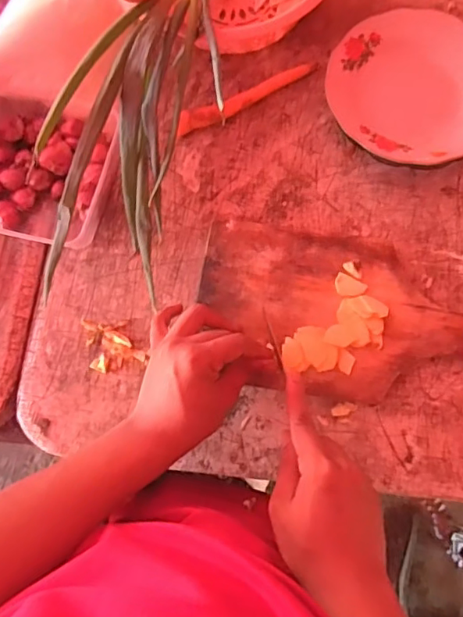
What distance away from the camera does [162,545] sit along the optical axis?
364 mm

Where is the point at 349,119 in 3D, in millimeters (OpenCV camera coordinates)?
(123, -197, 520)

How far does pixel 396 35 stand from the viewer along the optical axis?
0.530 meters

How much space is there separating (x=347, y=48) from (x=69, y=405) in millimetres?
467

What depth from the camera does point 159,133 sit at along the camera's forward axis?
0.469 m

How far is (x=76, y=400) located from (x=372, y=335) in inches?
11.69

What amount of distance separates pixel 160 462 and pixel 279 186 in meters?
0.300

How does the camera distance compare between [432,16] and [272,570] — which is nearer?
[272,570]

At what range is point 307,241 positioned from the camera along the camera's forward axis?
52.4 centimetres

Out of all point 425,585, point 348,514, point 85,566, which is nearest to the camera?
point 85,566

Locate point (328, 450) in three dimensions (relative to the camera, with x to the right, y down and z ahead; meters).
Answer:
(0.077, 0.111, 0.427)

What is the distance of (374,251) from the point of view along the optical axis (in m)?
0.517

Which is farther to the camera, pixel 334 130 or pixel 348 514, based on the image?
pixel 334 130

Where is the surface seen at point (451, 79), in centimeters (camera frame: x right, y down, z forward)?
(23.5, -24.4, 52.7)

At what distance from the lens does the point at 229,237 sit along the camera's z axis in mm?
532

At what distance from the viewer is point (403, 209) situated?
21.02 inches

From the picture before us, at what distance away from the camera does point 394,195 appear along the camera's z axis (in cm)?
53.7

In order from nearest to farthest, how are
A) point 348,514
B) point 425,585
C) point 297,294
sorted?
point 348,514
point 297,294
point 425,585

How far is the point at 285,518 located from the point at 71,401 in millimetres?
241

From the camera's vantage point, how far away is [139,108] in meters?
0.455

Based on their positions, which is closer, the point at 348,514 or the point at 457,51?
the point at 348,514

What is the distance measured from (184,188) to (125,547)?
0.349 meters

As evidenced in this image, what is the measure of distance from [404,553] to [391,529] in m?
0.054
